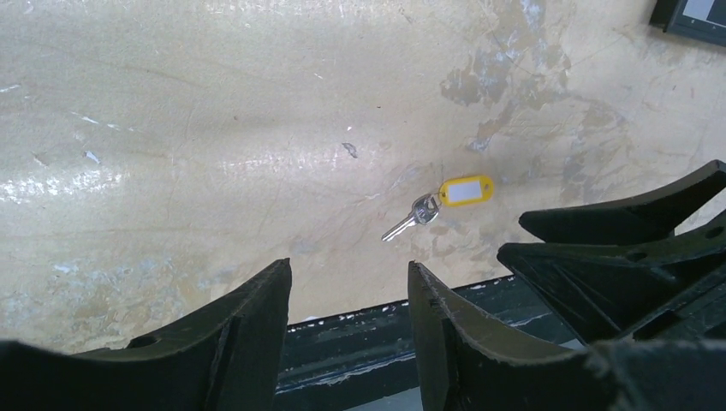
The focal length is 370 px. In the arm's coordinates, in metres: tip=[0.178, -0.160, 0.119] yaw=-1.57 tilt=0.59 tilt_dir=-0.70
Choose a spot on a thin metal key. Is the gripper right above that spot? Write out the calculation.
Thin metal key: at (425, 209)
Going straight down, the gripper lands at: (287, 184)
Gap right in the image ≈ 0.110 m
Gap up in the image ≈ -0.037 m
Image right, in the arm's axes = (cos(yaw), sin(yaw)) = (cos(-1.57), sin(-1.57)) = (0.001, -1.000)
Image up, in the arm's axes = (-sin(yaw), cos(yaw)) = (1.000, 0.001)
Move = gap right × image right + gap up × image up = 0.110 × (0.001, -1.000) + (-0.037) × (1.000, 0.001) = (-0.037, -0.110) m
Goal = tip + move = (0.178, -0.160) + (-0.037, -0.110) = (0.141, -0.270) m
Distance to move = √((-0.037)² + (-0.110)²) = 0.116 m
Lined up (within 0.02 m)? 0.116 ≥ 0.02, so no
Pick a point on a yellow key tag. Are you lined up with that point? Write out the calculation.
Yellow key tag: at (467, 190)
Going straight down, the gripper lands at: (287, 184)
Gap right in the image ≈ 0.145 m
Gap up in the image ≈ -0.023 m
Image right, in the arm's axes = (cos(yaw), sin(yaw)) = (cos(-1.57), sin(-1.57)) = (0.001, -1.000)
Image up, in the arm's axes = (-sin(yaw), cos(yaw)) = (1.000, 0.001)
Move = gap right × image right + gap up × image up = 0.145 × (0.001, -1.000) + (-0.023) × (1.000, 0.001) = (-0.023, -0.145) m
Goal = tip + move = (0.178, -0.160) + (-0.023, -0.145) = (0.155, -0.305) m
Distance to move = √((-0.023)² + (-0.145)²) = 0.147 m
Lined up (within 0.02 m)? 0.147 ≥ 0.02, so no
